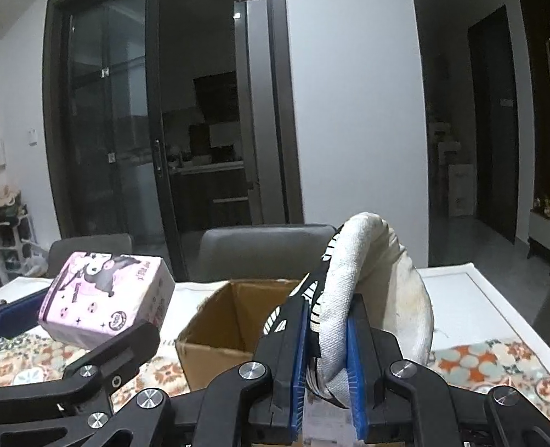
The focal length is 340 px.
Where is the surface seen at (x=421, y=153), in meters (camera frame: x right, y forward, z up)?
(0.650, 1.386, 0.315)

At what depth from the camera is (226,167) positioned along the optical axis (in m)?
3.53

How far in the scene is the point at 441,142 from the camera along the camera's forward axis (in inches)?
129.42

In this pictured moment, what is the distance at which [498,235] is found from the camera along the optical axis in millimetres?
2668

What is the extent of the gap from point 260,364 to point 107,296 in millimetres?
103

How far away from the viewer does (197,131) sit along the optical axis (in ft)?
12.35

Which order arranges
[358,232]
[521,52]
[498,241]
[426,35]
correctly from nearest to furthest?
[358,232], [521,52], [498,241], [426,35]

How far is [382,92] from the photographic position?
134.4cm

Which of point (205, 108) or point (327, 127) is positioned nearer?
point (327, 127)

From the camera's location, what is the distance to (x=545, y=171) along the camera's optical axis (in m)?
1.89

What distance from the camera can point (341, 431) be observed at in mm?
274

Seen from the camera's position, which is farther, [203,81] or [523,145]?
[203,81]

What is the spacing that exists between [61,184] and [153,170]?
0.70 metres

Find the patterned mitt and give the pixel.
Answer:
[373, 277]

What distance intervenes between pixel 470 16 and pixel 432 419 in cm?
380.2

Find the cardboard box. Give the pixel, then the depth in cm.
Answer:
(225, 333), 40.8 cm

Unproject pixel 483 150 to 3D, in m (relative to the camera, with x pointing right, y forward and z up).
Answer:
(2.094, 2.907, 0.751)

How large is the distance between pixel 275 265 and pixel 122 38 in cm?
165.2

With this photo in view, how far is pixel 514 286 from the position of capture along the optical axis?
5.840 feet
